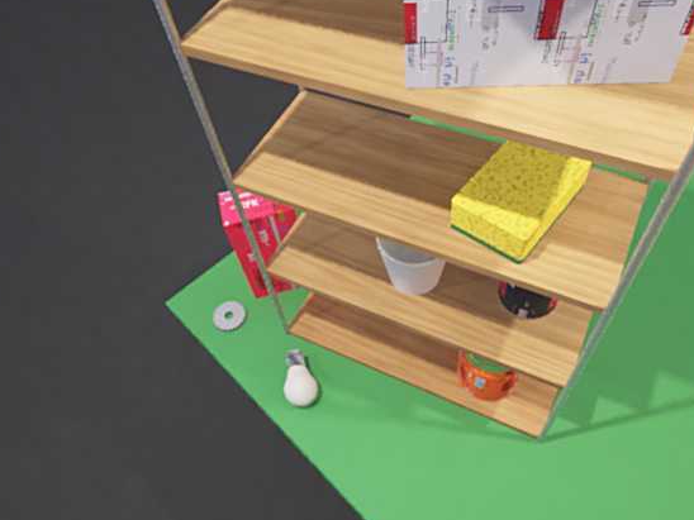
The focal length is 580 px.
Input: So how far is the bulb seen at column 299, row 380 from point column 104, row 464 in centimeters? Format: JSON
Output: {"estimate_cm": 91.2}
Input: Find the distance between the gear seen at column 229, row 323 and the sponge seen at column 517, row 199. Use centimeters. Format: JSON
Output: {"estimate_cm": 51.5}
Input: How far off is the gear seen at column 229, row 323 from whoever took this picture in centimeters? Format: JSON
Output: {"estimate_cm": 86.9}
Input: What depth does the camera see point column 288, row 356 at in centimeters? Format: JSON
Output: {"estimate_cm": 80.2}
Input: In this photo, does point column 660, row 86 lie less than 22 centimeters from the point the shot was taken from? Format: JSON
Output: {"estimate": false}
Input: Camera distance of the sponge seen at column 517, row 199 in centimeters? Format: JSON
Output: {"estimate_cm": 49.2}
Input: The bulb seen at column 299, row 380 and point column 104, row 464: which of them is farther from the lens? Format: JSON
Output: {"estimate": "point column 104, row 464"}
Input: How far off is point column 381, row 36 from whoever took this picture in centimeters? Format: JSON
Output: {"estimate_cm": 44.3}
